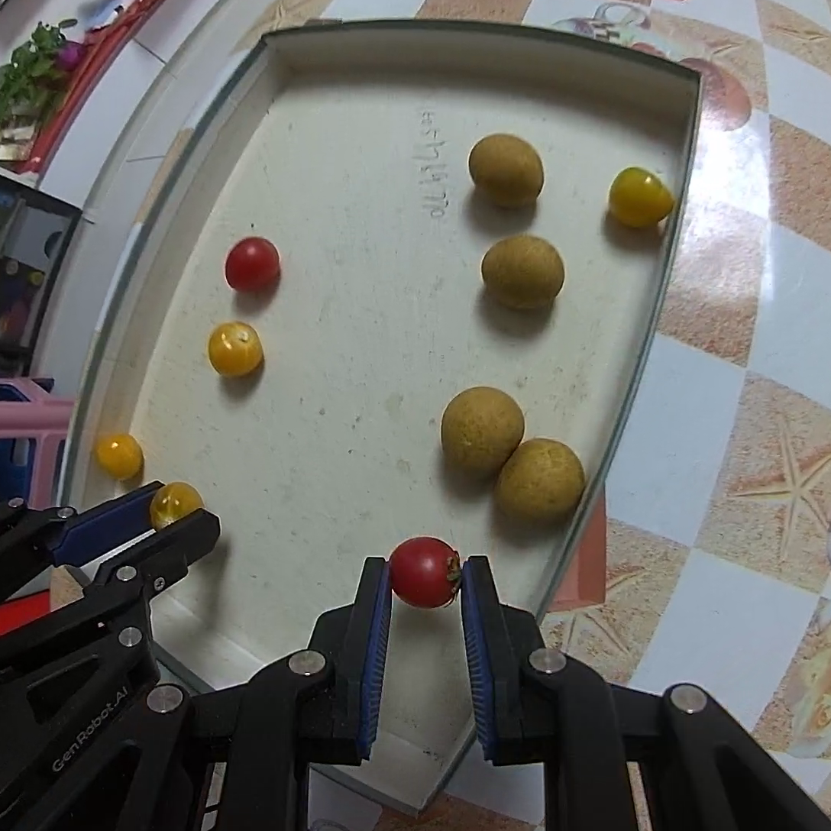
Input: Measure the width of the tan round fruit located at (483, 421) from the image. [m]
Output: Roughly 0.024 meters
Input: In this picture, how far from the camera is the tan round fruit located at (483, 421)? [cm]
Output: Roughly 13.7 centimeters
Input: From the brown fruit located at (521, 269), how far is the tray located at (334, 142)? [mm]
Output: Roughly 120 millimeters
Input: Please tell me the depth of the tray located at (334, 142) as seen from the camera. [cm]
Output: Roughly 17.9 centimeters
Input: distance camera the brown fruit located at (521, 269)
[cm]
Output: Roughly 13.6 centimeters
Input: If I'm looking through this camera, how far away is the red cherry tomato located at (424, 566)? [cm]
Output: Roughly 12.5 centimeters
